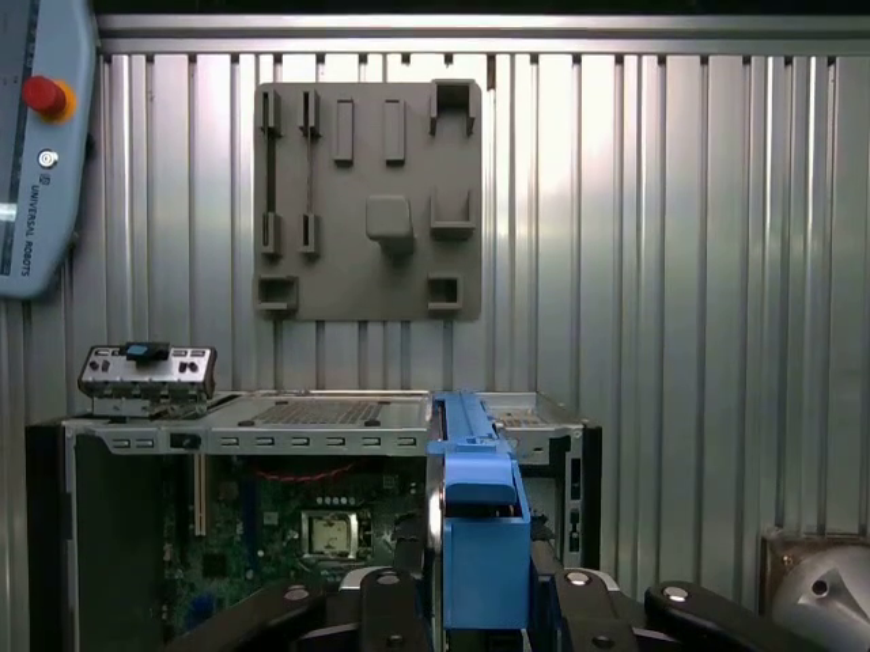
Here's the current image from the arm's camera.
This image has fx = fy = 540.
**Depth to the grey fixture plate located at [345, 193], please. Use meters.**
0.491 m.

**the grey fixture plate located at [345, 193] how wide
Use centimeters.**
20.5 cm.

